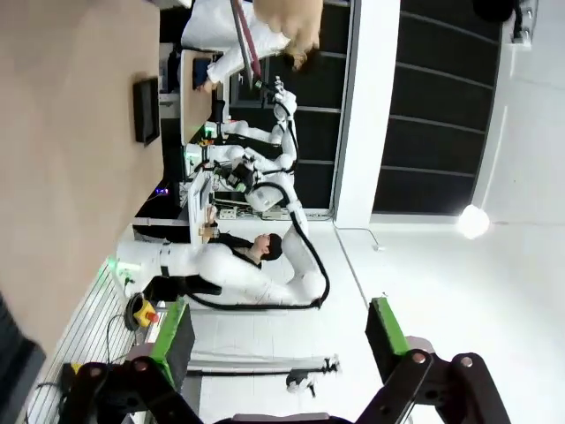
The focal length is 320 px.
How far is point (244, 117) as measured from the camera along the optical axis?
4.79 m

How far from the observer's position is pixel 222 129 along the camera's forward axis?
2750mm

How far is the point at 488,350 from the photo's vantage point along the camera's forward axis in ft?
10.24

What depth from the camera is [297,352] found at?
3156mm

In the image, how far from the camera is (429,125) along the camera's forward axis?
195.27 inches

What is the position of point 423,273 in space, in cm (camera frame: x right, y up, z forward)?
(213.0, -85.4, 447.4)

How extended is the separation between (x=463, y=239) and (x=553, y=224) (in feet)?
6.33

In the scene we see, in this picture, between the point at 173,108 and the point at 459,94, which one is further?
the point at 459,94

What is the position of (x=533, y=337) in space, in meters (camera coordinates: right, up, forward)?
(3.397, -1.635, 3.142)

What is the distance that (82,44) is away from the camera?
438 millimetres

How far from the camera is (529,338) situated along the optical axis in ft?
10.35

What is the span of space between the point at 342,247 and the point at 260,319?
1.94m

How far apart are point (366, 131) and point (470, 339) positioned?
11.215ft

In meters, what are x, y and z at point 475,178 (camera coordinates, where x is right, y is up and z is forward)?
(3.817, 0.749, 5.516)

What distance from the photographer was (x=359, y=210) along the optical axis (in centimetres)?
553.7

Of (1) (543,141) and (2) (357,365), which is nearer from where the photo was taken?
(2) (357,365)

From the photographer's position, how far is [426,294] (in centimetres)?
405.9

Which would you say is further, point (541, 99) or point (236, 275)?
point (541, 99)

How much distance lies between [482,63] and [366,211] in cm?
347.4

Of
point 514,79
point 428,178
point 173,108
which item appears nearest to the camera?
point 173,108

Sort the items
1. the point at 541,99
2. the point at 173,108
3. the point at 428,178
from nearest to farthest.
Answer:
1. the point at 173,108
2. the point at 541,99
3. the point at 428,178

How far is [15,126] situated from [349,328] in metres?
3.65

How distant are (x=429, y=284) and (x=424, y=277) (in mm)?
161
